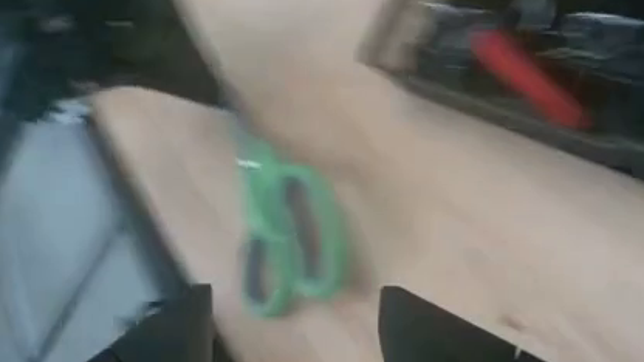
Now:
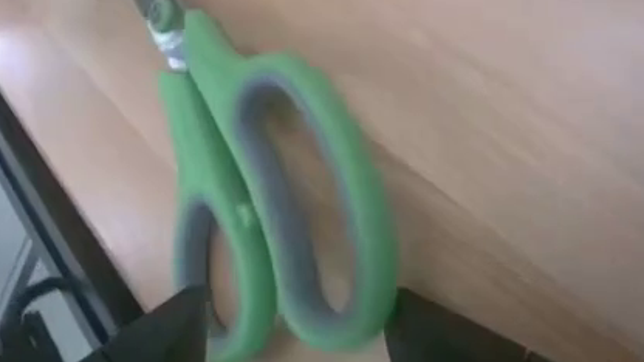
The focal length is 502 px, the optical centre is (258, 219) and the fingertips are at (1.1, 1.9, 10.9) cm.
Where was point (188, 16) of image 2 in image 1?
[258, 142]
